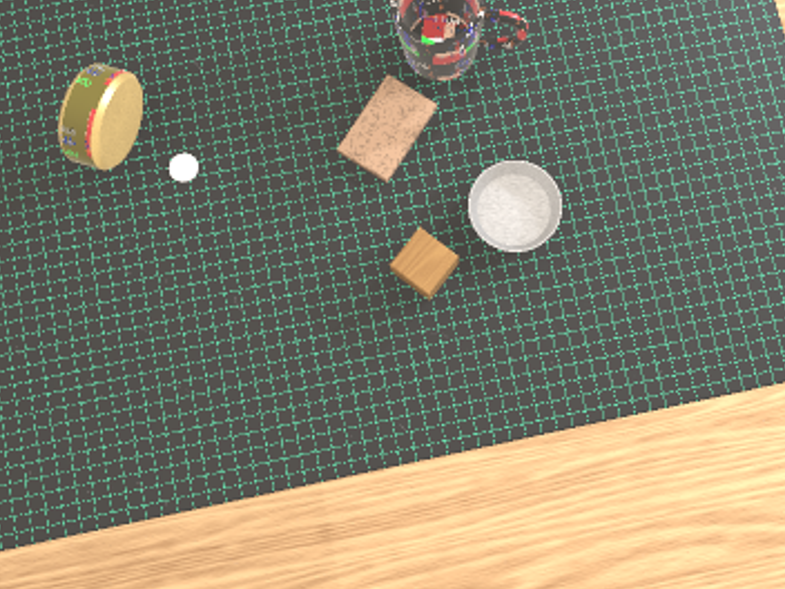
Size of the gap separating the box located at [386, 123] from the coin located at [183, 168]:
12 cm
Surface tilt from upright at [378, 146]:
90 deg
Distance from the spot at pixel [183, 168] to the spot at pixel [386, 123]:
18 cm
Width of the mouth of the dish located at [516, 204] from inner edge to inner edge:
8 cm
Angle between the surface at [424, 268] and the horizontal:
0 deg
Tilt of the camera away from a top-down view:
8 deg
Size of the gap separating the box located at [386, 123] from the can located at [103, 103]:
17 cm
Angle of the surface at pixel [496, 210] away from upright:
90 deg
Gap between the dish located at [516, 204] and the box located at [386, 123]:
7 cm
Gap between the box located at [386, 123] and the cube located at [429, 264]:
6 cm
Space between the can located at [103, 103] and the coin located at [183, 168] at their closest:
4 cm
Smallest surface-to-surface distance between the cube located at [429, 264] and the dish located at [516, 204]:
3 cm
